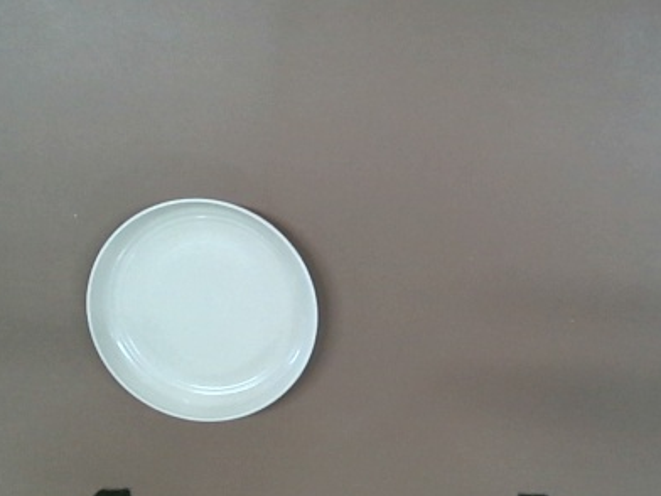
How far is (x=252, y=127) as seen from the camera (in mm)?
558

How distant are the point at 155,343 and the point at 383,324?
0.205 metres

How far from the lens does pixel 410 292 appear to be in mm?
575

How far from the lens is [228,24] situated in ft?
1.782

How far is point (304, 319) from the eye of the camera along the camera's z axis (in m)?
0.568

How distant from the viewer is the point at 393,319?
58.0cm

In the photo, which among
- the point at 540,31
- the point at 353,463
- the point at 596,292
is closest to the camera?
the point at 540,31

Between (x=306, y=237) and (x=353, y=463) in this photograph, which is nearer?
(x=306, y=237)

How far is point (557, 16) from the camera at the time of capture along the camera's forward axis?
0.523 metres

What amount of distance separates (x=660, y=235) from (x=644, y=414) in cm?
16.8

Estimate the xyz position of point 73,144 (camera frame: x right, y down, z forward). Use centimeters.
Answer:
(-21.7, -8.8, 57.1)

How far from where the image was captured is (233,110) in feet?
1.825

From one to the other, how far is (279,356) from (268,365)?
0.51 inches

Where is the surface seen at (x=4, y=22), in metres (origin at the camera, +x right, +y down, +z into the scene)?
(-0.266, -0.184, 0.556)

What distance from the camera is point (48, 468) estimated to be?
0.633m

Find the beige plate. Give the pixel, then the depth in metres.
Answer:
(203,309), 0.586 metres

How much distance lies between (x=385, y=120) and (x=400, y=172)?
0.149ft

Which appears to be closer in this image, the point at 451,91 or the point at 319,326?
the point at 451,91
